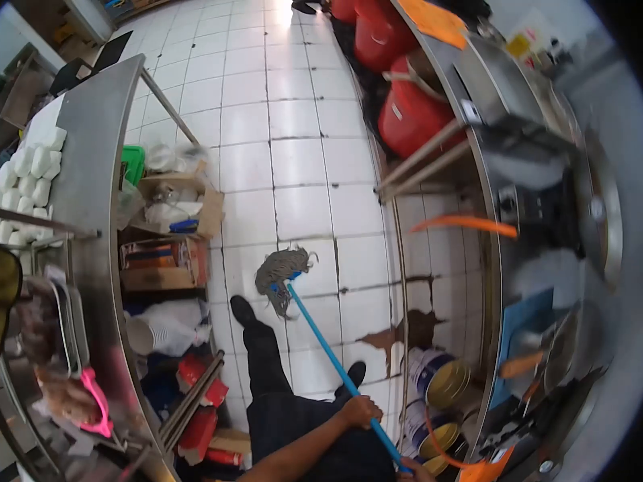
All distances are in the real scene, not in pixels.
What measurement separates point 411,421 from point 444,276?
96.0 centimetres

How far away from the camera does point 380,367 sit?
1.318 metres

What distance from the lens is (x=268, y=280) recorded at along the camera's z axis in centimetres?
125.4

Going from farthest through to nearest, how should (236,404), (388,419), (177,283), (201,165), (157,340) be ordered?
(388,419) → (236,404) → (201,165) → (177,283) → (157,340)

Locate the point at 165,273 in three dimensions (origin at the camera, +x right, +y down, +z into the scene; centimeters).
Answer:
(-61.1, 12.5, 82.5)

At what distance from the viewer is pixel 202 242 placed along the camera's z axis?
3.356ft

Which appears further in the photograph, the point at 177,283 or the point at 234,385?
the point at 234,385

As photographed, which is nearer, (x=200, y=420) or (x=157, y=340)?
(x=157, y=340)

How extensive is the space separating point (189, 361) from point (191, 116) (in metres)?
1.436

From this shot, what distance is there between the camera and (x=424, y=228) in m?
1.445

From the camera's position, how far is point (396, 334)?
4.480ft

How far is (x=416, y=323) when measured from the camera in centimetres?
139.4

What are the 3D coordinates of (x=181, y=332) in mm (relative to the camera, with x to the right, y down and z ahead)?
(-490, 329, 728)

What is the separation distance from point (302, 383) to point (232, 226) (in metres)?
0.979

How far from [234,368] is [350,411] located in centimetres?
93.1

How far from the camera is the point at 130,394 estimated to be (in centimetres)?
36.9

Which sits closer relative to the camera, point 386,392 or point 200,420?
point 200,420

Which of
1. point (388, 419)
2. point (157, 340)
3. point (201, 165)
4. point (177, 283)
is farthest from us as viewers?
point (388, 419)

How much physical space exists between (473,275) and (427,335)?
0.507m

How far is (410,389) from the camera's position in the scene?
4.474 feet

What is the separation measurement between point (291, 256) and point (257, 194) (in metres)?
0.397

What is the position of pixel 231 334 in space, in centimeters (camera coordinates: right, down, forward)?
(-48.5, 51.8, 121.9)

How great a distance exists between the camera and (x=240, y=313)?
1222 millimetres
